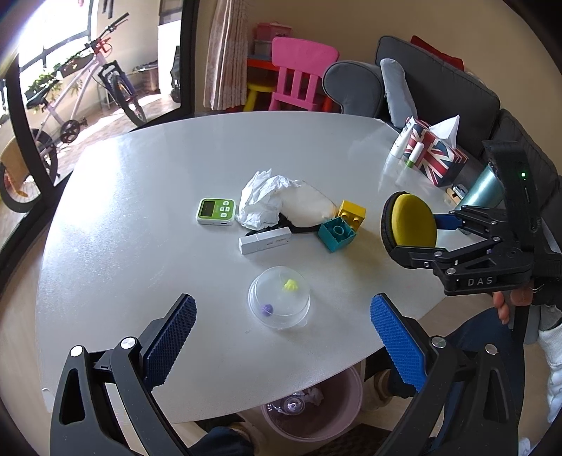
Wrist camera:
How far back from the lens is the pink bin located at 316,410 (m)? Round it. 0.44 meters
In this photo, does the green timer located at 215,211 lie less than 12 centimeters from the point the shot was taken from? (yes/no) no
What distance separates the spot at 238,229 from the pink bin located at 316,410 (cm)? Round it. 53 centimeters
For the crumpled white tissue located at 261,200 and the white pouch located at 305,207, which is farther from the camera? the white pouch
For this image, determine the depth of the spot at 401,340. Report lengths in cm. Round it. 7 centimeters
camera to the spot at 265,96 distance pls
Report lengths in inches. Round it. 50 inches
